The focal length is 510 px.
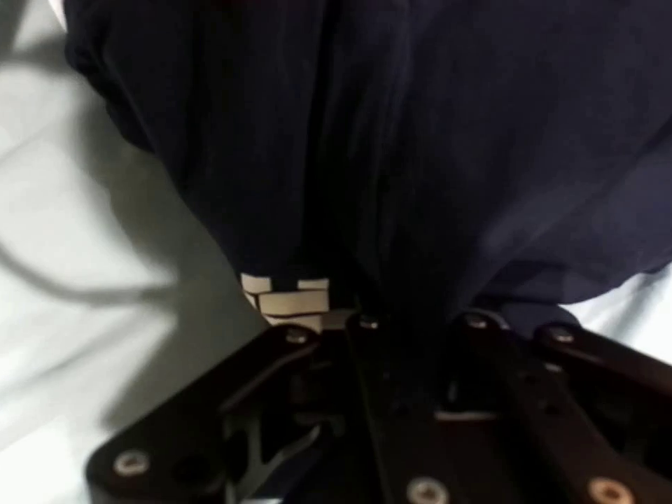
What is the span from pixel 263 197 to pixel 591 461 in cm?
9.7

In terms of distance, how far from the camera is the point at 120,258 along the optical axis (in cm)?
20.0

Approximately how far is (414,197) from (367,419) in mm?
60

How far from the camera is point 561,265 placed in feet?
0.510

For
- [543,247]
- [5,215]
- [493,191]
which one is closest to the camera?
[493,191]

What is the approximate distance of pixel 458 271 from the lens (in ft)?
0.420

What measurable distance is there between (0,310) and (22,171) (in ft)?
0.181

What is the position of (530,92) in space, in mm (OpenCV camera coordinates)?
(47, -39, 129)

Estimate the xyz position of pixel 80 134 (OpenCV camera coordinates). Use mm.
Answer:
(-99, -46, 194)

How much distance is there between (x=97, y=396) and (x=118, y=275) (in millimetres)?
50

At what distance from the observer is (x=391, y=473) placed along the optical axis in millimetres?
73

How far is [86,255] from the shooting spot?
0.650 feet

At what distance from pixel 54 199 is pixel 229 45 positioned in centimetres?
11.0

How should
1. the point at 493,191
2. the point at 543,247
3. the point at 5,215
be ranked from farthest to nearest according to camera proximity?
1. the point at 5,215
2. the point at 543,247
3. the point at 493,191

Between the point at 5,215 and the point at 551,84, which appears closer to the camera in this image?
the point at 551,84

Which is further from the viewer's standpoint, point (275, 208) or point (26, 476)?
point (26, 476)

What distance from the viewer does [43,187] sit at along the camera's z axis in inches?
7.61

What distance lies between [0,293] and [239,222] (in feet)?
0.380

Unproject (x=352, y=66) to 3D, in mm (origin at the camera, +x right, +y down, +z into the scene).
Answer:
(4, -44, 124)

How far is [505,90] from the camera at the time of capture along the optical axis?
0.421ft

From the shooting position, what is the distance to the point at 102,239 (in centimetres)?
19.9

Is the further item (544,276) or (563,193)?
(544,276)

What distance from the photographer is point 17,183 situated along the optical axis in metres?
0.191
